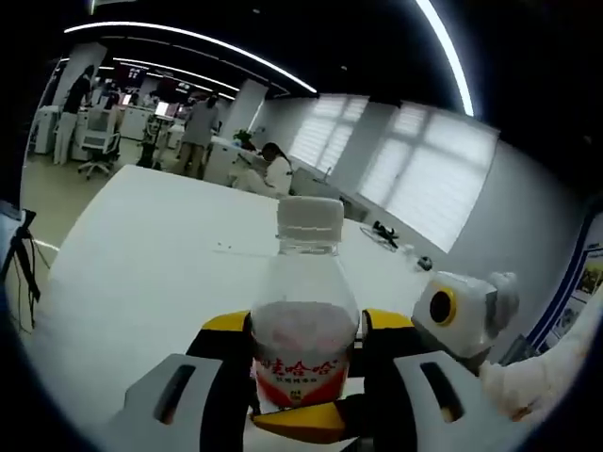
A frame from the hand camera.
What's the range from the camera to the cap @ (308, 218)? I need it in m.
Approximately 0.092 m.
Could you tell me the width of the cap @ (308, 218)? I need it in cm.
Approximately 2.1 cm.
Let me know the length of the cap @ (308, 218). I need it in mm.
Approximately 31 mm.
